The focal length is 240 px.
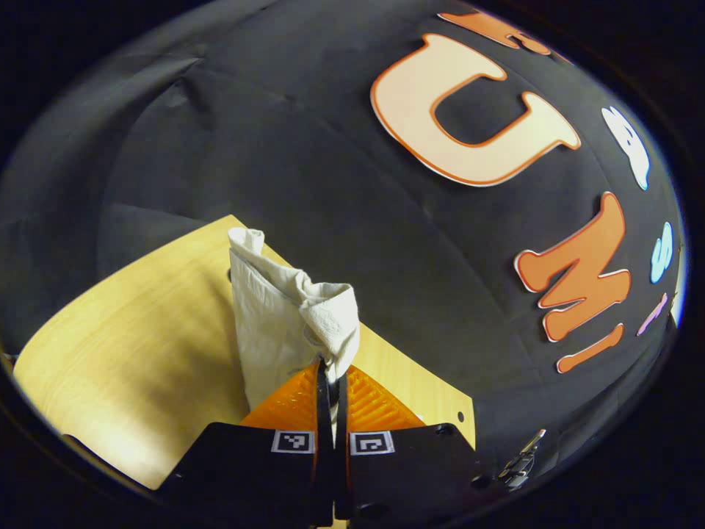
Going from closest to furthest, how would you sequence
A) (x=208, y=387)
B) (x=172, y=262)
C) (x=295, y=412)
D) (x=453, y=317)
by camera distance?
(x=295, y=412)
(x=208, y=387)
(x=172, y=262)
(x=453, y=317)

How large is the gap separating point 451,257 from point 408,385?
1.251ft

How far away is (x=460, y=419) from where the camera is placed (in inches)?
21.53

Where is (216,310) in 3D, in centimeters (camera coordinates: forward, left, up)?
(32.7, 21.9, -8.4)

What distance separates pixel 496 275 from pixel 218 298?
0.525 meters

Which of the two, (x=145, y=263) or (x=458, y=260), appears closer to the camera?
(x=145, y=263)

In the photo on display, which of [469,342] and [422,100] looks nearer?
[422,100]

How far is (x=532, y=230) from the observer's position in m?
0.341

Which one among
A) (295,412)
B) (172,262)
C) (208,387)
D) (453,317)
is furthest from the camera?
(453,317)

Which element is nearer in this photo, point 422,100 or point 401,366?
point 422,100

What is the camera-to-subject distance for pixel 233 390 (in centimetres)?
25.4

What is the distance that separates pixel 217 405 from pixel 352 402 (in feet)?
0.856

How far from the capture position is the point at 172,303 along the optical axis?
0.904 feet

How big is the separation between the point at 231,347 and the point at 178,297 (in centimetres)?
12.5

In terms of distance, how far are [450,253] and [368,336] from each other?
0.967 ft

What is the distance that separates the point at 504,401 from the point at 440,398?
1.235ft

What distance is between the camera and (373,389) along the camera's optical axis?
0.347 feet

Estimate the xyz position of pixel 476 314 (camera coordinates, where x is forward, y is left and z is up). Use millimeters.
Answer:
(477, -290, -129)

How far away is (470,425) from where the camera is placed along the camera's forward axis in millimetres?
565

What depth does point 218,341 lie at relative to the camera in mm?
293

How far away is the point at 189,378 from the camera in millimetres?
221

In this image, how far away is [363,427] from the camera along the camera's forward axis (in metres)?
0.074

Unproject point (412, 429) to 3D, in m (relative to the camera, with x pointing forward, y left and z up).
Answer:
(0.063, -0.023, -0.067)
